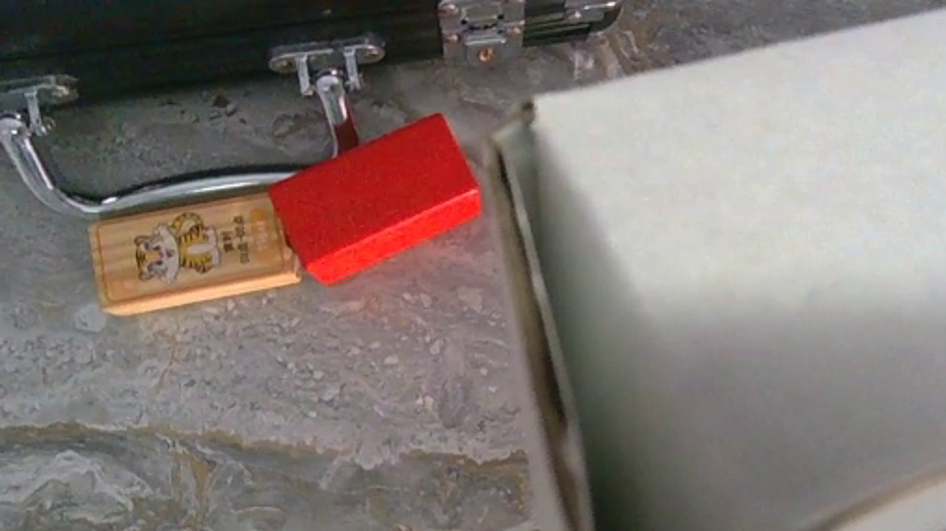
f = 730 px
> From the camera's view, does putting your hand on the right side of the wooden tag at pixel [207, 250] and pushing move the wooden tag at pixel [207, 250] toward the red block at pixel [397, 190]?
No
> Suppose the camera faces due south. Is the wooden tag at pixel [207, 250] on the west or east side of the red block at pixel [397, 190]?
East
